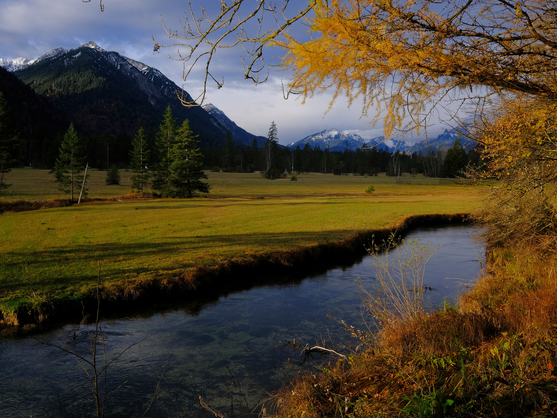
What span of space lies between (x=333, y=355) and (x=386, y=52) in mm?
5732

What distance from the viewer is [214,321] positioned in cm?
950

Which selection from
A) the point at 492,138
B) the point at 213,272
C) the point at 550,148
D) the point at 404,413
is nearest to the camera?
the point at 404,413

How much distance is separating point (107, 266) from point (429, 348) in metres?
10.4

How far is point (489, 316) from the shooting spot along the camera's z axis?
6451mm

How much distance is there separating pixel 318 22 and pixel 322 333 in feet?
21.9

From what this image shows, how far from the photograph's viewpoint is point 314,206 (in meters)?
32.2

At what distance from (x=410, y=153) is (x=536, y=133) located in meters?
3.47

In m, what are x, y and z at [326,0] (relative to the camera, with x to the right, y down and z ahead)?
(0.55, -2.38, 4.22)

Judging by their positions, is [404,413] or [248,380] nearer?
[404,413]

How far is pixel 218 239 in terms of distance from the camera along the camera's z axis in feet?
55.3

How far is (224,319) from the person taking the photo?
31.5 feet

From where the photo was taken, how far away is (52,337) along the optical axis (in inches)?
320

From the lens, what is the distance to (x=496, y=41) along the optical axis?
4.50 metres

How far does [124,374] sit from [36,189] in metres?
47.8

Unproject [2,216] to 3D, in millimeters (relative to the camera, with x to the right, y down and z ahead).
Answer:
(-17431, 480, 22962)

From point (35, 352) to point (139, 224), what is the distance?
535 inches

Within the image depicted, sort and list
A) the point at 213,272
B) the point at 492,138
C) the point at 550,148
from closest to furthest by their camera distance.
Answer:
the point at 550,148
the point at 492,138
the point at 213,272

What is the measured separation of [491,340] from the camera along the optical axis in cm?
558

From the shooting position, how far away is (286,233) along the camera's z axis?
741 inches

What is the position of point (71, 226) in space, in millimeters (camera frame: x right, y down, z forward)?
(-11058, 921, 19470)

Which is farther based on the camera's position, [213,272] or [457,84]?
[213,272]

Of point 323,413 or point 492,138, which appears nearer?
point 323,413
